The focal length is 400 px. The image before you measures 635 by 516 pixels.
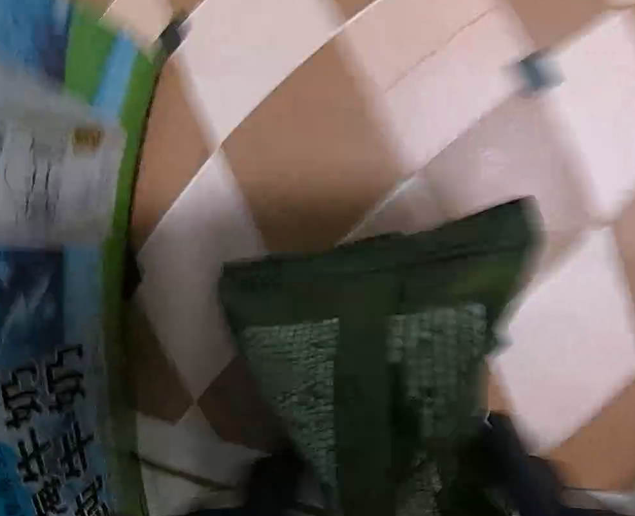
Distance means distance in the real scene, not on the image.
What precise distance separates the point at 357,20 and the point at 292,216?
0.058 metres

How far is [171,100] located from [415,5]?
7.4cm

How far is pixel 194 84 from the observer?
0.348 ft

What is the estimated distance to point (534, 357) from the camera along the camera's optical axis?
9.2cm

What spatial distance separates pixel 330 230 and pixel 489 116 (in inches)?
1.99

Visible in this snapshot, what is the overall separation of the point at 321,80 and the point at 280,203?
0.114ft

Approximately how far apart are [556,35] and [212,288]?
0.122 m

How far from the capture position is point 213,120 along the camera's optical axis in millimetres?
105

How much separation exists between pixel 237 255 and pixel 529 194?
0.258 feet

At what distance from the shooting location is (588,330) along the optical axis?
0.088m

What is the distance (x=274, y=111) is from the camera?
0.334ft

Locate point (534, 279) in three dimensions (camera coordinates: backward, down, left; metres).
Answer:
(-0.091, 0.004, -0.055)

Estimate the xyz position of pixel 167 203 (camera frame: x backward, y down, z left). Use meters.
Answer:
(-0.111, -0.017, 0.045)

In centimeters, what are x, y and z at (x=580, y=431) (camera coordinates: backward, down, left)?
(-9.0, 5.1, -7.7)

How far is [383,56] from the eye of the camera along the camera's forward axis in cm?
9.5

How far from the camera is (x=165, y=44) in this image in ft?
0.352

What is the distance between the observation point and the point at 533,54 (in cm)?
8.6

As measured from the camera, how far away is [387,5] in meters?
0.093
